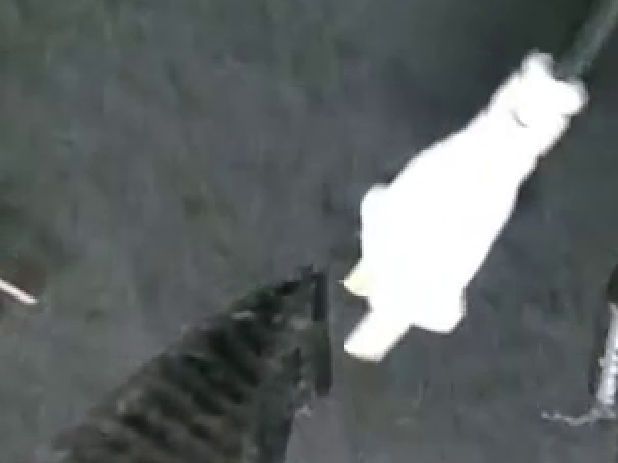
Query: How much distance separates the camera from the white plug at x=450, y=214? Roughly is fine.
Result: ~13 centimeters.
Query: Depth estimate for the table at x=125, y=1, please. Roughly is fine.
Result: ~12 centimeters.
Query: I'm trying to tell which is farther from the camera, the point at x=574, y=277 or the point at x=279, y=47.
Result: The point at x=574, y=277.
Query: I need the depth offset of the point at x=265, y=254 relative to the point at x=450, y=122, please. Roughly is fine.
Result: ~3 centimeters.
Query: depth of the point at x=273, y=29
Roughly is fine.
Result: ~13 centimeters.
Query: In this picture, how far from the camera is the point at x=92, y=118? Roughly is fine.
Result: ~14 centimeters.
